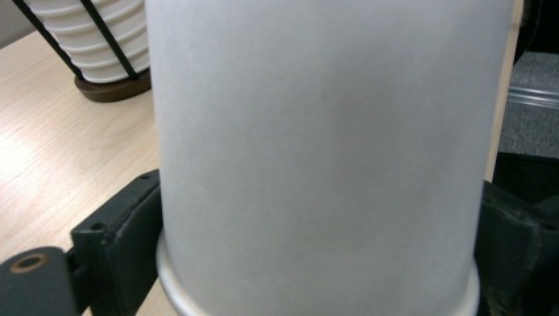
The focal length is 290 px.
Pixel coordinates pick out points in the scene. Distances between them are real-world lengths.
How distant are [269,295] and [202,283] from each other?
0.017m

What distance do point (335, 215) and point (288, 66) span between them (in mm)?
27

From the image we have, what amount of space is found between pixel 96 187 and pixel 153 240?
15.4cm

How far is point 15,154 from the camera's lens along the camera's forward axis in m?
0.238

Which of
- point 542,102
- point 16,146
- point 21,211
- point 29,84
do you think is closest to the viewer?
point 21,211

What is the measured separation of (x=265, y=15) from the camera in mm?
43

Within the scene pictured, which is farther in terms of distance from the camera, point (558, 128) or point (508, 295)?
point (558, 128)

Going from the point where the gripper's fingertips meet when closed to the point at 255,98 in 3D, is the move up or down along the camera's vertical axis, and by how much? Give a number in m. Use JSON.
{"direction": "up", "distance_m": 0.017}

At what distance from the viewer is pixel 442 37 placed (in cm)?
4.6

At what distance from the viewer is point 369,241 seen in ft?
0.177

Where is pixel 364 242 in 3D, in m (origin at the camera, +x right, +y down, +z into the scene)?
(0.016, 0.016, 0.054)

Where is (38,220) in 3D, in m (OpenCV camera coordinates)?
(-0.159, 0.041, 0.187)

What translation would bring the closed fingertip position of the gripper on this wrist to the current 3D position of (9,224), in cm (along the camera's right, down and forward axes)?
(-18.9, 3.7, 7.5)

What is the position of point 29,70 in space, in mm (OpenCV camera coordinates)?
(-303, -107, 344)

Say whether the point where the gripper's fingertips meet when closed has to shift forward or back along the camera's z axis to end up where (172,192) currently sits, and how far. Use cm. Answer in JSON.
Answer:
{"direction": "back", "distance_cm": 4.9}

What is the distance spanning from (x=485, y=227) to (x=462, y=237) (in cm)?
1.3

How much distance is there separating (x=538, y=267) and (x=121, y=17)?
0.929ft

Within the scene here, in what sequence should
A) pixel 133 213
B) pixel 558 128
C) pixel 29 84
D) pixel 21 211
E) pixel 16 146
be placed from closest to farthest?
pixel 133 213
pixel 21 211
pixel 16 146
pixel 29 84
pixel 558 128

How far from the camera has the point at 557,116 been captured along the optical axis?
3.290ft

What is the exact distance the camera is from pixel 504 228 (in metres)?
0.065

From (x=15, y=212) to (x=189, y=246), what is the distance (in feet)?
0.684

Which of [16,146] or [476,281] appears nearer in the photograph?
[476,281]

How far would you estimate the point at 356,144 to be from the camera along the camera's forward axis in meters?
0.049

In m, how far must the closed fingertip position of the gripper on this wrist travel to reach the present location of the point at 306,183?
0.063

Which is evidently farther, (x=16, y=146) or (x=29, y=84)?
(x=29, y=84)

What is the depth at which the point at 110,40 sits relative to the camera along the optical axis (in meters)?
0.228

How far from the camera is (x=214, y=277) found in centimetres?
6.1
